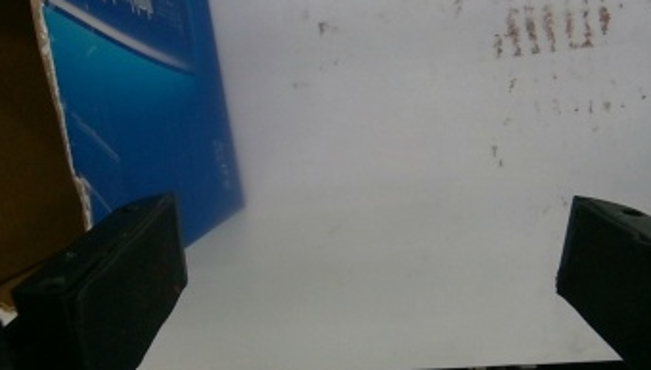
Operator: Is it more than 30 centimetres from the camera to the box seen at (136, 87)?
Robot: no
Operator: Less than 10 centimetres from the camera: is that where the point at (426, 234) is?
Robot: no
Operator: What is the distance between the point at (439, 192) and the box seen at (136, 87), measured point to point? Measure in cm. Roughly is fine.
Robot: 20 centimetres
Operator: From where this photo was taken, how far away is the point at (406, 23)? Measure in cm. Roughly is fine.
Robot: 27 centimetres
